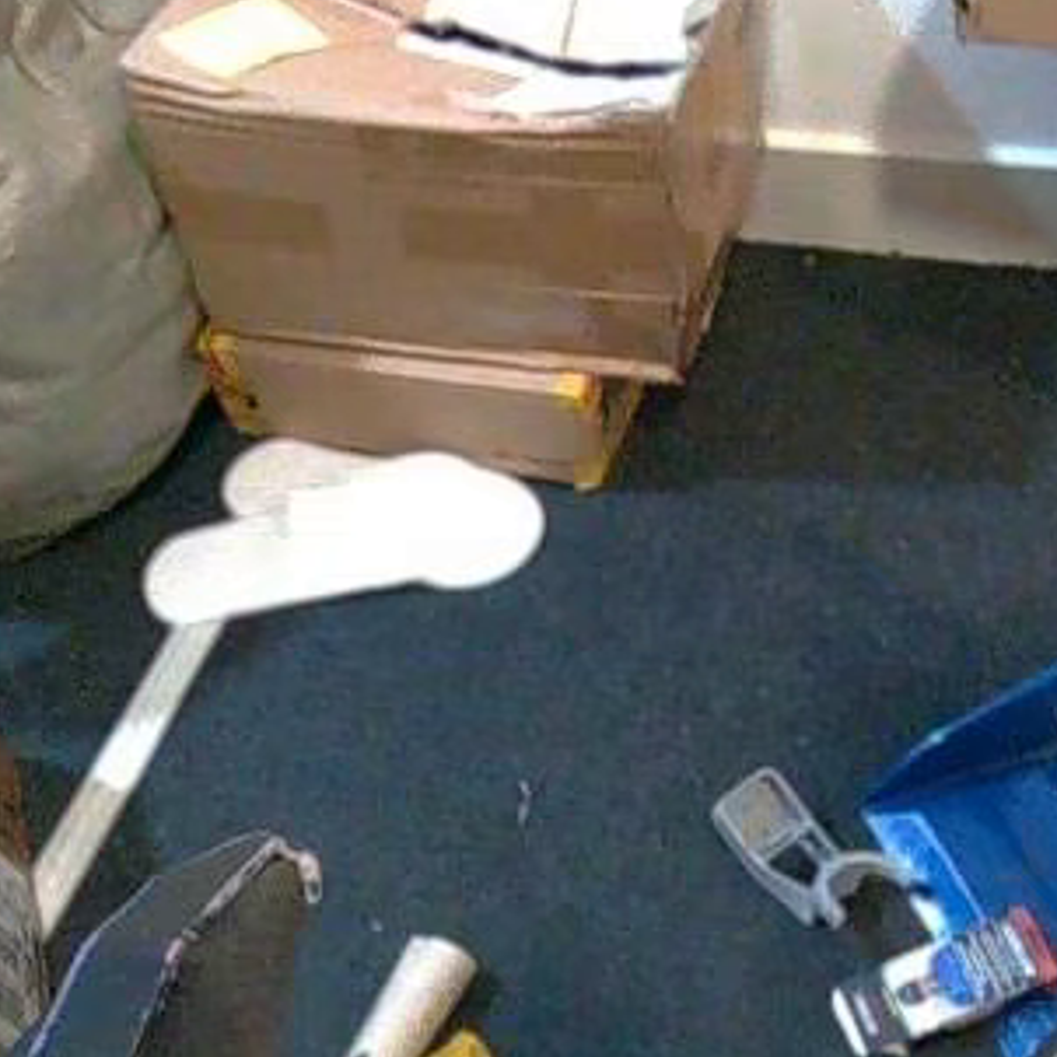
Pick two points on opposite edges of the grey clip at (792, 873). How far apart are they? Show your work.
True span ≈ 5.3 cm
Edges: (773, 899), (827, 830)
Apparent span = √((827 − 773)² + (899 − 830)²) = 88 px
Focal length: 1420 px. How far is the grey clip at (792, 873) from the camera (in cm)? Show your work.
Depth = focal length × true span / apparent span = 1420 × 5.3 / 88 = 85.5 cm
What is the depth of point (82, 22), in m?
0.915
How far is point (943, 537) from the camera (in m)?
1.003
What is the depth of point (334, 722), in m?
0.971
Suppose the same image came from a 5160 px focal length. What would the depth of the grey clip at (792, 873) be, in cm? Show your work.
Depth = focal length × true span / apparent span = 5160 × 5.3 / 88 = 310.8 cm
